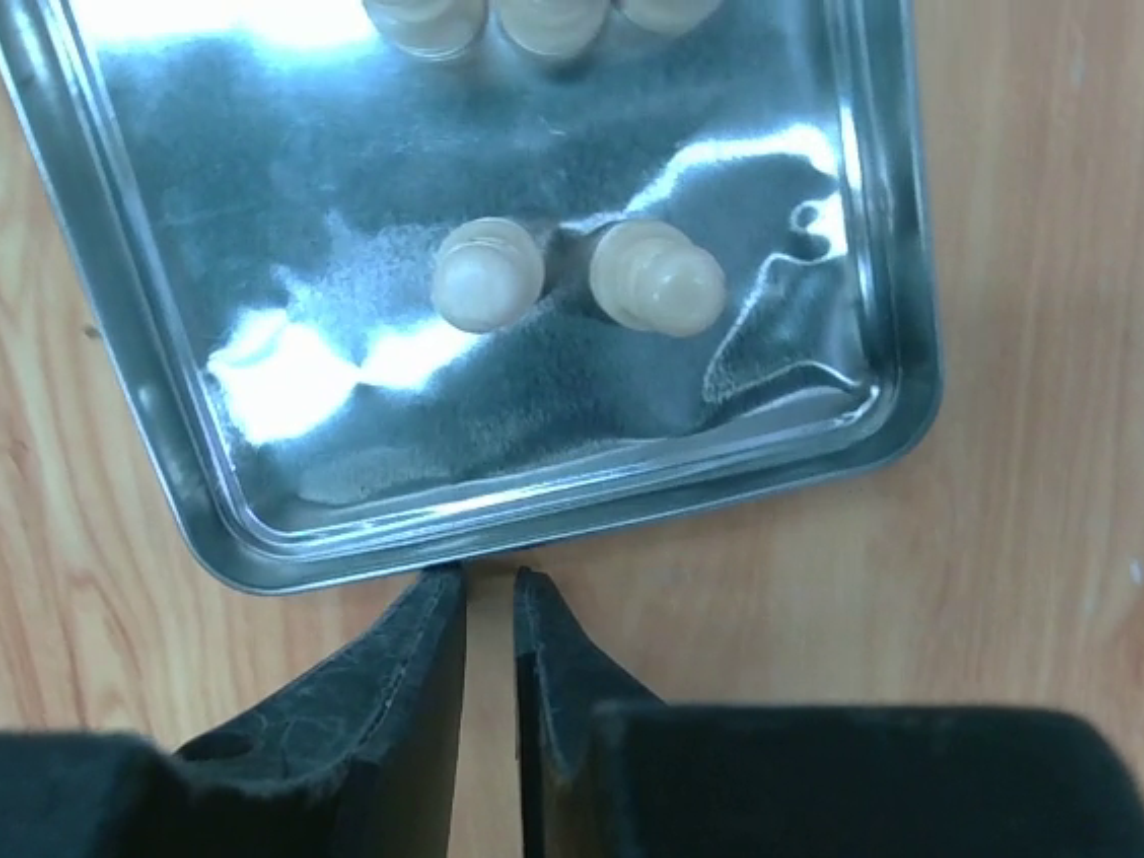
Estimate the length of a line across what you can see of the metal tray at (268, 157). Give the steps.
Real size ≈ 12.9 cm
Edge pixels: (90, 296), (934, 296)
Size in pixels = 934 - 90 = 844 px
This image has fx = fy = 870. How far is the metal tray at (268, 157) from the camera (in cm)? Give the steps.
Distance from the camera = focal length * real size / size in pixels = 870 * 12.9 / 844 = 13.3 cm
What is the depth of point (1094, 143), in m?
0.127
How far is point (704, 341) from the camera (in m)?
0.136
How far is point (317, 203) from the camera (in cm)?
13.2
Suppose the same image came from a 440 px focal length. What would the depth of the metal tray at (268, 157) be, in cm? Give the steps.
Distance from the camera = focal length * real size / size in pixels = 440 * 12.9 / 844 = 6.7 cm
